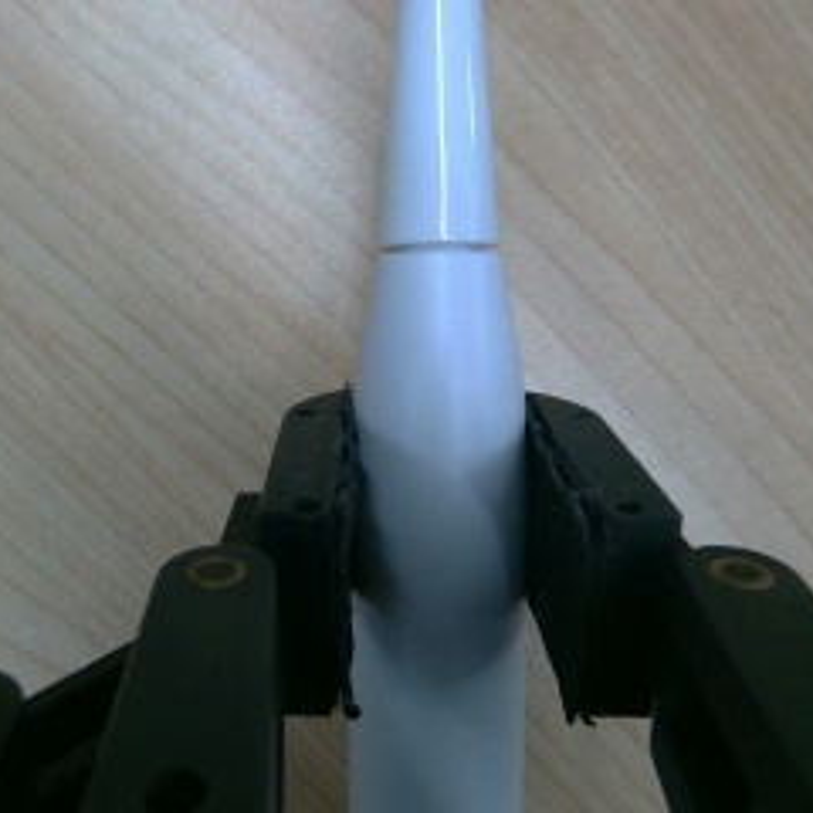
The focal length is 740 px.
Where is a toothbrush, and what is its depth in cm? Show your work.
Location: (438, 672)
Endpoints: (357, 406), (523, 406)
Apparent size = 523 - 357 = 166 px
Actual size ≈ 2.1 cm
Distance from the camera = focal length × actual size / apparent size = 740 × 2.1 / 166 = 9.4 cm
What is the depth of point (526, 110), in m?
0.121
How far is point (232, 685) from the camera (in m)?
0.056
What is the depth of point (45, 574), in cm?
11.9
